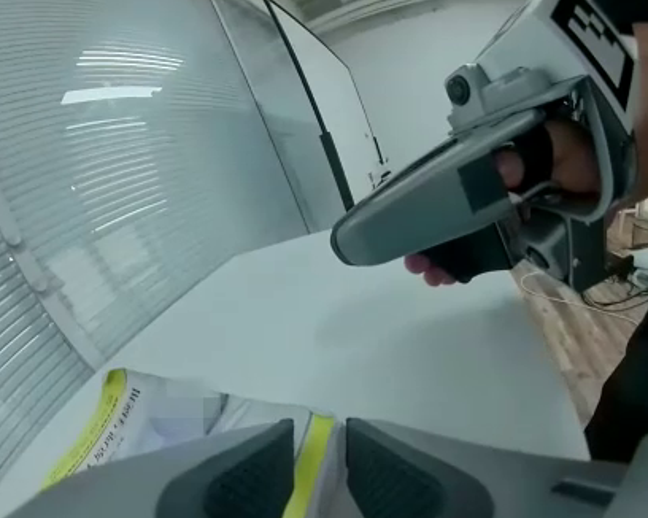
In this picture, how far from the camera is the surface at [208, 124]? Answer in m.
Roughly 0.752 m.
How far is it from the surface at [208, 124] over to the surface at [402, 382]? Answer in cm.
That's roughly 93.7 cm.
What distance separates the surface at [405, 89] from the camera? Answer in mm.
It's about 1841 mm away.
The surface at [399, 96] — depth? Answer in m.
About 1.873 m from the camera.
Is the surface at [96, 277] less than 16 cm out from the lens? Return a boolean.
false
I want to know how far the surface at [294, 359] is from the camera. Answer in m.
Maybe 0.216 m.
